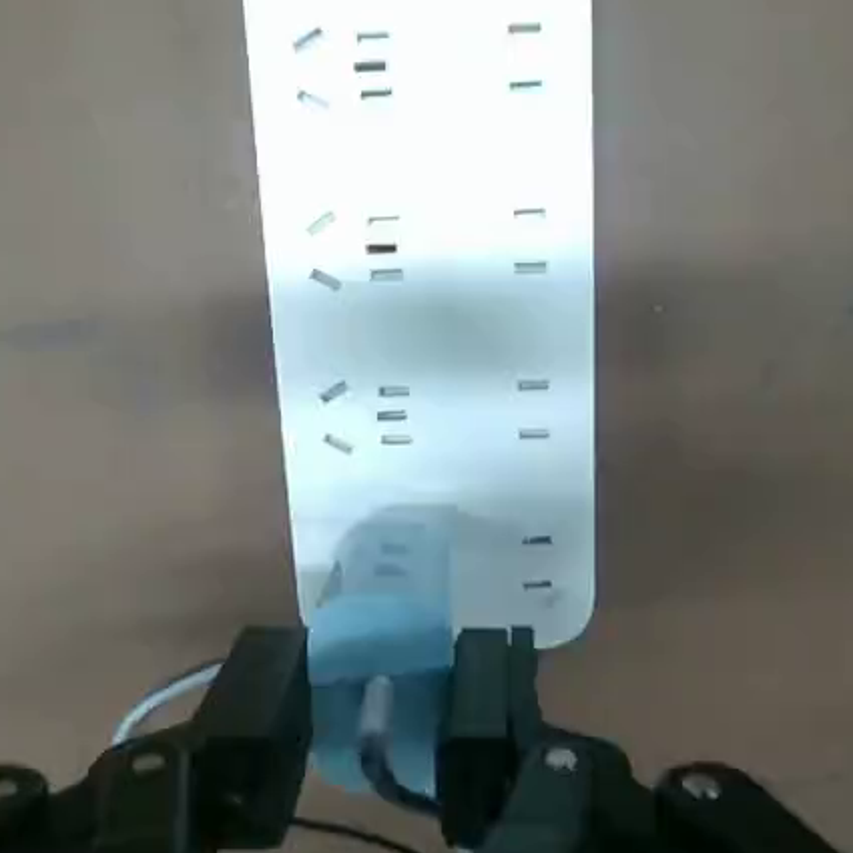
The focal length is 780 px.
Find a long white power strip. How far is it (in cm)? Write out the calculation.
Position in the image: (418, 59)
Endpoints: (271, 291), (592, 287)
Size in the image = sqrt((592 - 271)**2 + (291 - 287)**2) = 321 px
Real size ~ 8.3 cm
Distance from the camera = focal length * real size / size in the image = 780 * 8.3 / 321 = 20.2 cm
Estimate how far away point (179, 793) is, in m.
0.09
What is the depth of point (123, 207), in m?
0.21
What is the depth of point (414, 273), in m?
0.20
